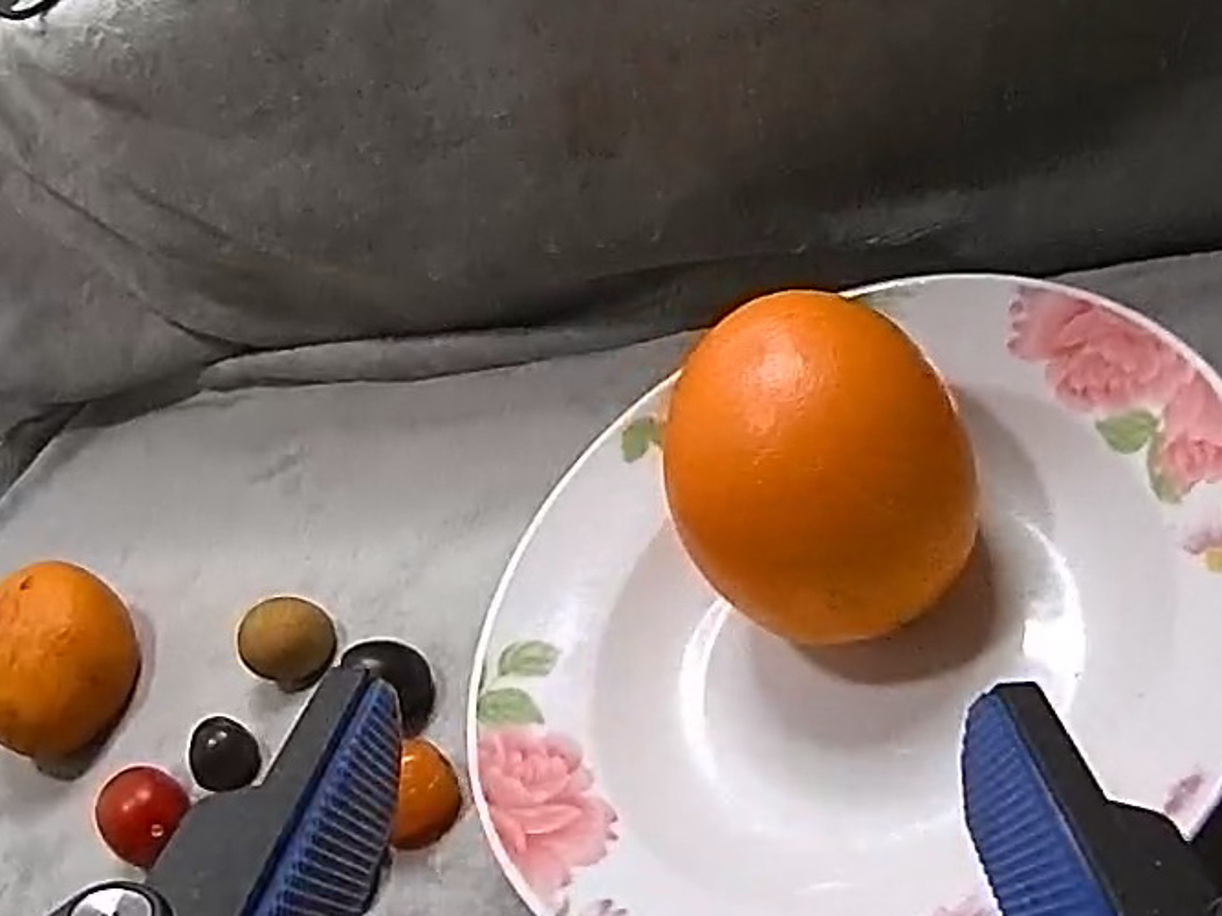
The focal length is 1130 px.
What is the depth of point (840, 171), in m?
0.299
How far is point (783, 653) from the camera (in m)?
0.257
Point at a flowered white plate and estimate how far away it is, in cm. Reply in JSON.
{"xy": [775, 794], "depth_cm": 23.3}
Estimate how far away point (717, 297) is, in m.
0.353
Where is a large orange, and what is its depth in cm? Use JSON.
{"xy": [821, 464], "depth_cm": 21.8}
